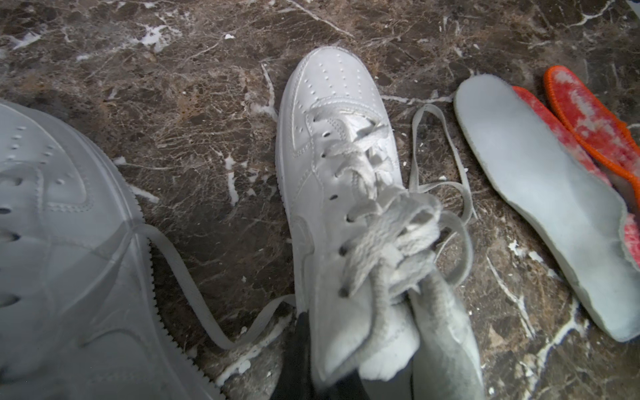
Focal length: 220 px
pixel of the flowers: no flowers in view
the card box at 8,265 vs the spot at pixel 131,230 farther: can't see any card box
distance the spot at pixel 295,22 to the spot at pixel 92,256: 0.247 m
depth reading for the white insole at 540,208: 0.209 m
